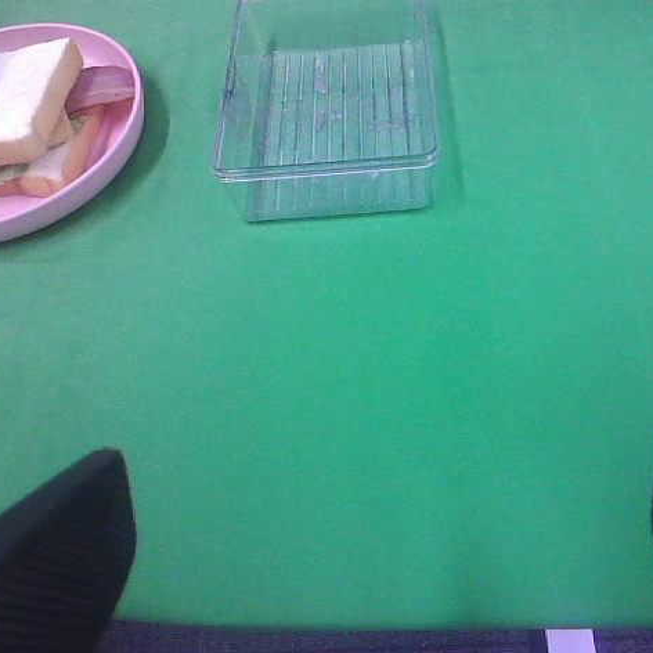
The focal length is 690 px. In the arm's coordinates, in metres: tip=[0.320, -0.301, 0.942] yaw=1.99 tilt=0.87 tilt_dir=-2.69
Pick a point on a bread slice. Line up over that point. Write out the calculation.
Bread slice: pixel (0, 100)
Where the gripper would land: (384, 611)
Gap right in the image ≈ -0.245 m
Gap up in the image ≈ 0.306 m
Image right, in the arm's axes = (cos(yaw), sin(yaw)) = (cos(1.99), sin(1.99)) = (-0.407, 0.913)
Image up, in the arm's axes = (-sin(yaw), cos(yaw)) = (-0.913, -0.407)
Move = gap right × image right + gap up × image up = -0.245 × (-0.407, 0.913) + 0.306 × (-0.913, -0.407) = (-0.180, -0.348) m
Target = tip + move = (0.320, -0.301) + (-0.180, -0.348) = (0.140, -0.649) m
Distance to move = √((-0.180)² + (-0.348)²) = 0.392 m
Lined up before the move (within 0.02 m)? 0.392 ≥ 0.02, so no
